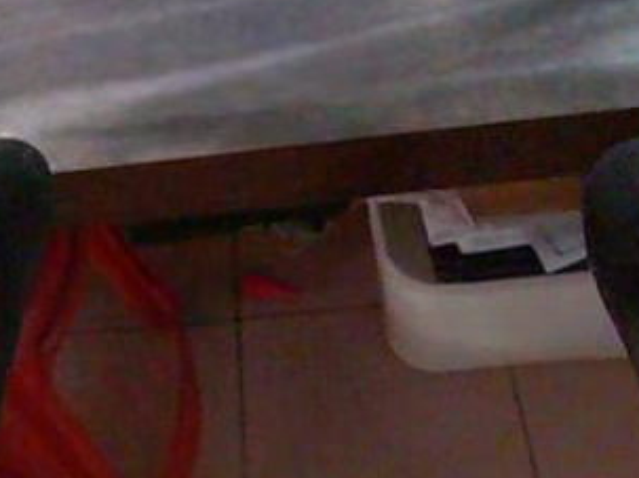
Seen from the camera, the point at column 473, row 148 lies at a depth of 19.2cm.
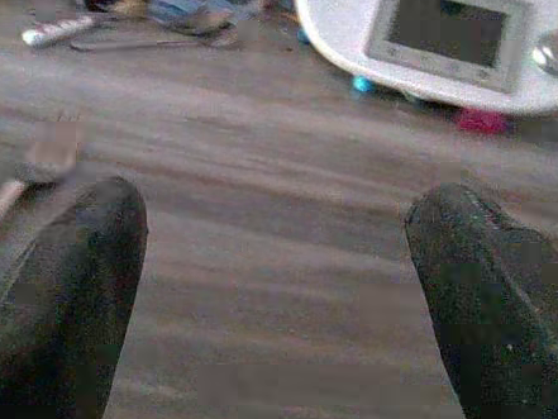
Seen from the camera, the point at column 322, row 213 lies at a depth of 27.2cm.
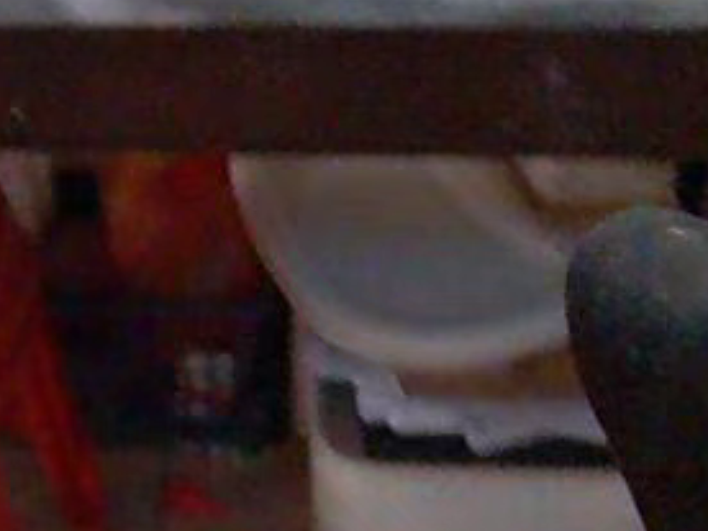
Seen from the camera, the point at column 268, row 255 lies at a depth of 97.0cm.
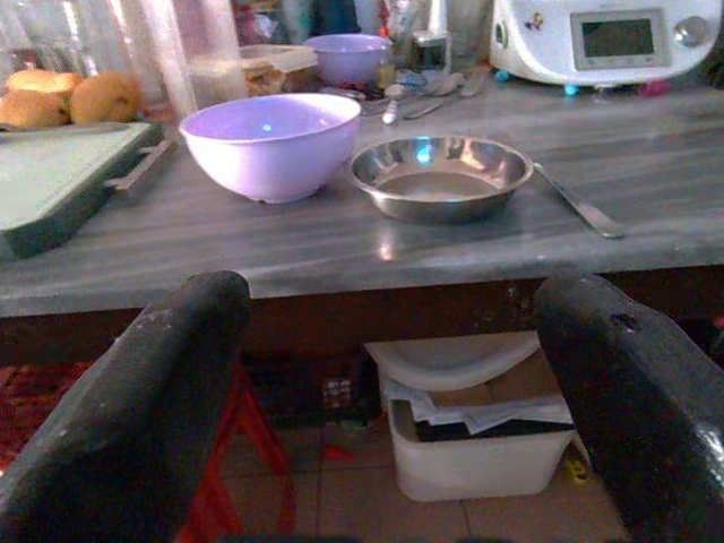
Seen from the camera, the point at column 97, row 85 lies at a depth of 57.5cm.
